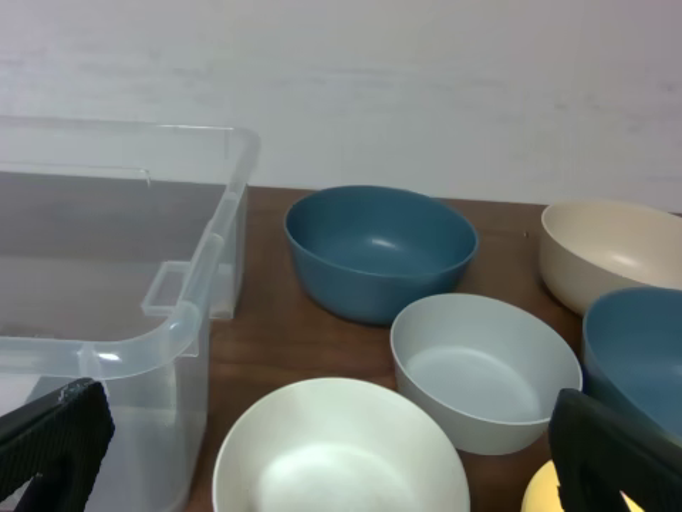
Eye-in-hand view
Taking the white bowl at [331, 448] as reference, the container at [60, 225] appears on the left side in the photo.
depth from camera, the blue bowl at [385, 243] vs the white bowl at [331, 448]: farther
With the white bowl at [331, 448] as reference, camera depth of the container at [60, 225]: farther.
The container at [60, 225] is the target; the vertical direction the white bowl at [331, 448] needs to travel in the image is up.
